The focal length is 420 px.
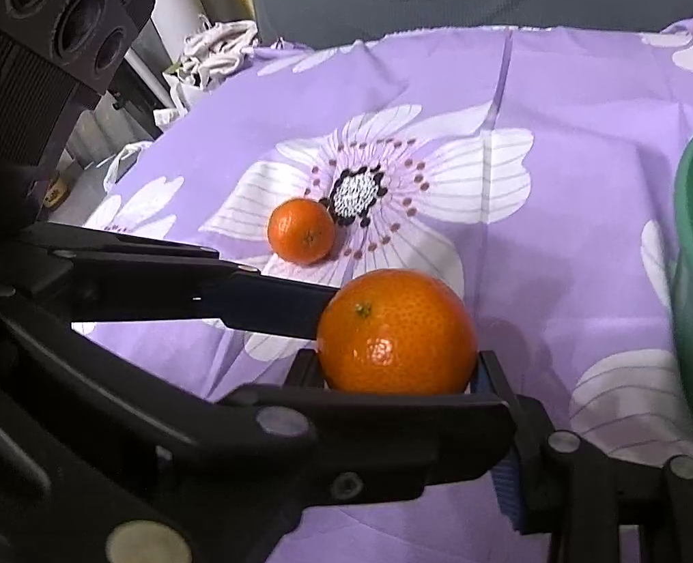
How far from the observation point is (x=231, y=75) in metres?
0.705

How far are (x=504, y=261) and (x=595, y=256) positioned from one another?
0.161 ft

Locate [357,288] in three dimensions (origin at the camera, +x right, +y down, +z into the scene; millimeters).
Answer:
(3, 2, 113)

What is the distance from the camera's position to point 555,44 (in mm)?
378

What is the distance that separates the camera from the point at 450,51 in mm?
434

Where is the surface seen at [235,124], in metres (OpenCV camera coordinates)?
(-0.142, -0.191, 0.482)

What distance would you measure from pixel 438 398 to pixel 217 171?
391mm

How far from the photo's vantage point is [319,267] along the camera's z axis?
10.74 inches

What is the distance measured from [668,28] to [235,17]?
1.221m

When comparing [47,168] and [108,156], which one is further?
[108,156]

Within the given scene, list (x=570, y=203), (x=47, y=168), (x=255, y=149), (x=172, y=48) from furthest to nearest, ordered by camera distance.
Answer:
(x=172, y=48) > (x=255, y=149) > (x=570, y=203) > (x=47, y=168)

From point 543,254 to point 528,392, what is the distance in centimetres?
7.4

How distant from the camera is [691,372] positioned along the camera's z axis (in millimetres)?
109

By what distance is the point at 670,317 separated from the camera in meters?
0.131

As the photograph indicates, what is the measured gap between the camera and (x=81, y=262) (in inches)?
3.80

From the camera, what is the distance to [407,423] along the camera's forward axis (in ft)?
0.209

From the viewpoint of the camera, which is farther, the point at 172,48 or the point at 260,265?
the point at 172,48

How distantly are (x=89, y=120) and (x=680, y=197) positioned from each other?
2.396 metres

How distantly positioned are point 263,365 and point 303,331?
10.3 centimetres

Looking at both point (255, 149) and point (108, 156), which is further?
point (108, 156)

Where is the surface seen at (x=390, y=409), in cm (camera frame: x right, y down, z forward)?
(0.6, 2.0, 6.2)

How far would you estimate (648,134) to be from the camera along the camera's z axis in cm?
23.2

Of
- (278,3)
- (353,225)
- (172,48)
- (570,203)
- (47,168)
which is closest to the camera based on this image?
(47,168)
